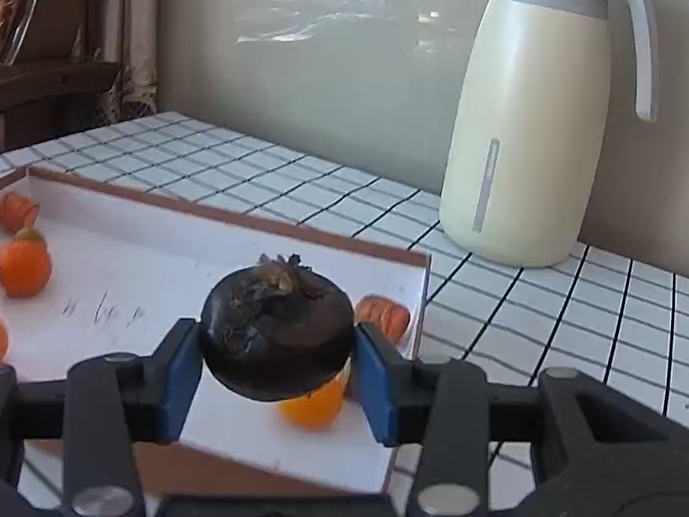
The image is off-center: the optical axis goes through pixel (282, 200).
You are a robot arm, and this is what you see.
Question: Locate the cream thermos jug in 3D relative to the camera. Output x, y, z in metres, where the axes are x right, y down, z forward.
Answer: 0.199, -0.056, 0.430

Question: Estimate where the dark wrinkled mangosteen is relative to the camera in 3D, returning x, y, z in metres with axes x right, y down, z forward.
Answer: 0.000, 0.029, 0.131

